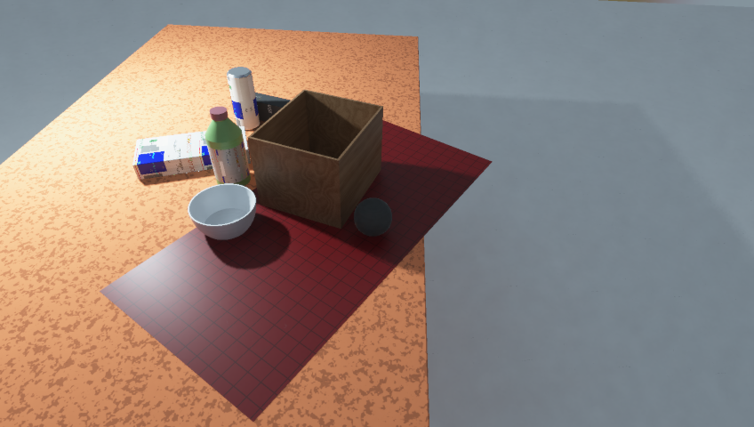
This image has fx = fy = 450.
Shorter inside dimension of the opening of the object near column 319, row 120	16 cm
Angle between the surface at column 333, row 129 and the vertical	0 degrees
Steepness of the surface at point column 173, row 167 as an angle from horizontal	90 degrees
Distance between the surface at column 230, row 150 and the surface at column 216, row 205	10 cm
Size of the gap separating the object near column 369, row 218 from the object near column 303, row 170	2 cm
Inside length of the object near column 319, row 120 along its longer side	19 cm
